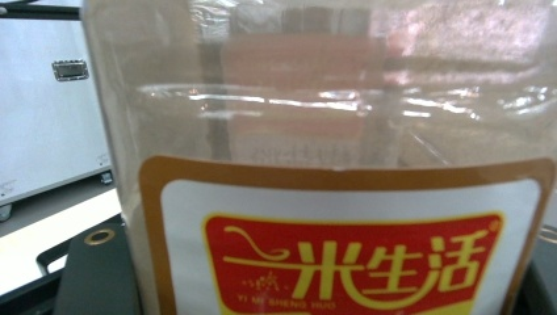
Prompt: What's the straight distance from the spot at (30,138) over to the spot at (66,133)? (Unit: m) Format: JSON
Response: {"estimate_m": 0.16}

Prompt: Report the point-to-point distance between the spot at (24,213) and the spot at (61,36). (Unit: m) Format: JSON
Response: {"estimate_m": 0.96}

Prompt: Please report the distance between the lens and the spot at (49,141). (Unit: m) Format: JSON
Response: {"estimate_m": 1.56}

